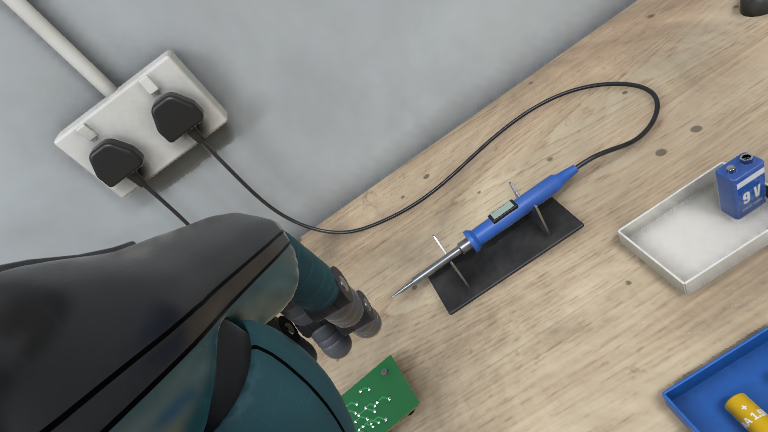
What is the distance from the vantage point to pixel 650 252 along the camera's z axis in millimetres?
387

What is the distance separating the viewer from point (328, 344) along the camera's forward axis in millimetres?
210

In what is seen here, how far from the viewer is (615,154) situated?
0.478 metres

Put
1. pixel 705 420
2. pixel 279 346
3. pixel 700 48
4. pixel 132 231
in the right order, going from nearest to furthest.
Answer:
pixel 279 346
pixel 705 420
pixel 700 48
pixel 132 231

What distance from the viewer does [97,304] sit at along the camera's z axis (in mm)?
64

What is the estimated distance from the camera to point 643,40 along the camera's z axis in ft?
1.879

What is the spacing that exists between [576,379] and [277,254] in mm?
309

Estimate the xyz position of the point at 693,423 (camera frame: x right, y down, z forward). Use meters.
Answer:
(0.193, 0.130, 0.298)

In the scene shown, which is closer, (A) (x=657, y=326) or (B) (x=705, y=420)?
(B) (x=705, y=420)

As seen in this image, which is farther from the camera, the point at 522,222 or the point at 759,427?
the point at 522,222

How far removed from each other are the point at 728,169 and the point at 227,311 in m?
0.382

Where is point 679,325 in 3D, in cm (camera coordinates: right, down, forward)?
(21.2, 7.8, 34.1)

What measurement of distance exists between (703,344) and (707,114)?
0.240m

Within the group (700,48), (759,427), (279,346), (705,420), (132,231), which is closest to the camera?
(279,346)

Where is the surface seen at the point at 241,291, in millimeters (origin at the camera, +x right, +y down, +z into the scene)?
(-29, 15, 97)

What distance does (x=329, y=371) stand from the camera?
48.4cm

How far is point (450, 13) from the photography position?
579mm

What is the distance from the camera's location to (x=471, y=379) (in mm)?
397

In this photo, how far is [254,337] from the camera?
0.088 metres

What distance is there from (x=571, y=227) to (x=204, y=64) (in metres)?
0.424

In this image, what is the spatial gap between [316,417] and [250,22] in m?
0.518

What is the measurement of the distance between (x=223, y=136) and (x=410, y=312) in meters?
0.310

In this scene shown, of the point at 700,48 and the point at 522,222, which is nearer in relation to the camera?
the point at 522,222
